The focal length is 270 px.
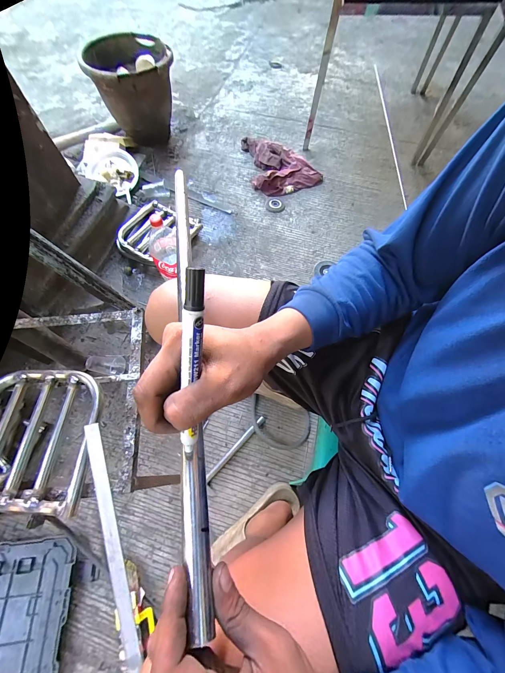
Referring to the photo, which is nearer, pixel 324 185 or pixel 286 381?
pixel 286 381

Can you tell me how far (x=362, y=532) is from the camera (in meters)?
0.296

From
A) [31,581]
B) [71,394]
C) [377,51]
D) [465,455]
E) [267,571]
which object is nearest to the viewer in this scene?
[465,455]

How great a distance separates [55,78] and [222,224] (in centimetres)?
142.8

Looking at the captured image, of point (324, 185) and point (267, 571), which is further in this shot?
point (324, 185)

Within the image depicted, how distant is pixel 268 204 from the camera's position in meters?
1.109

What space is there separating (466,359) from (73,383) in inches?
24.19

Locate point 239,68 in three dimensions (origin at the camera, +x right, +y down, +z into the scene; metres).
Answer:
(-0.074, -1.571, 1.558)

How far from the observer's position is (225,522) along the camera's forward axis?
68.9cm

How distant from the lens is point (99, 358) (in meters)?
0.838

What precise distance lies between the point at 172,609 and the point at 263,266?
0.941 m

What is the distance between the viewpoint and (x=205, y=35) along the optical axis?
1770mm

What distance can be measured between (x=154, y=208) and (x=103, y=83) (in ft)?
1.621

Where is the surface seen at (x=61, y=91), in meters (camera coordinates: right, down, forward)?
(-1.054, -1.352, 1.468)

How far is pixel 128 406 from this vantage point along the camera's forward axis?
1.712 ft

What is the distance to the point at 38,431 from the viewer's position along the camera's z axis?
761 millimetres

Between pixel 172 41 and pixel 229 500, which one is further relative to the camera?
pixel 172 41

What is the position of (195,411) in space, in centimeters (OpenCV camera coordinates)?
(-3.8, 5.0, 17.8)

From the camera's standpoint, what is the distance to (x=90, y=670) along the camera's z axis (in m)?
0.578

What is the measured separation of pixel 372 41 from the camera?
1608 mm

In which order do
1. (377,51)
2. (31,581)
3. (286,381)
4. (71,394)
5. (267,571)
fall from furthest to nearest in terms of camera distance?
(377,51) > (31,581) > (71,394) > (286,381) > (267,571)

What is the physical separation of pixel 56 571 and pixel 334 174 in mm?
1622

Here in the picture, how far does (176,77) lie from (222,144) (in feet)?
2.160
